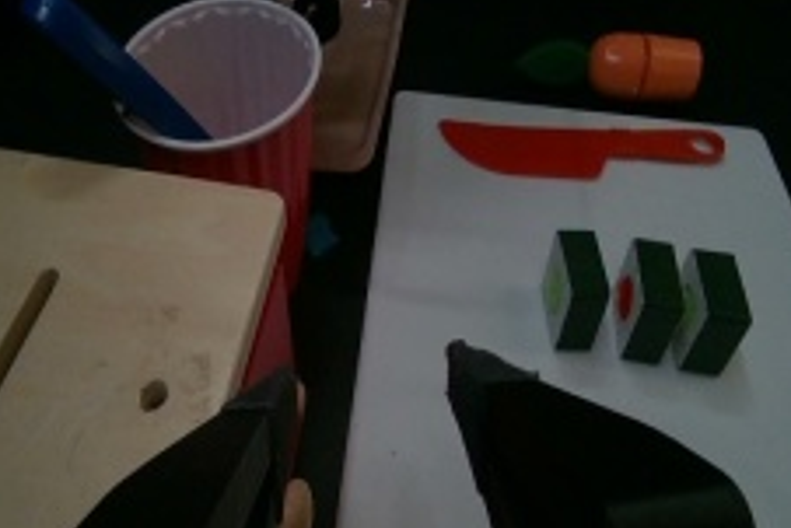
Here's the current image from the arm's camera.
How far off is the wooden box from whoever took this picture?
17 cm
Need to know how long the orange toy is before moving on.
8 cm
What's the depth to the red knife at (579, 152)?
36 cm
Guess how far the orange toy is from the lens.
37 cm
Compare the depth of the blue knife at (106, 54) and the white cutting board. Which is farther?
the white cutting board
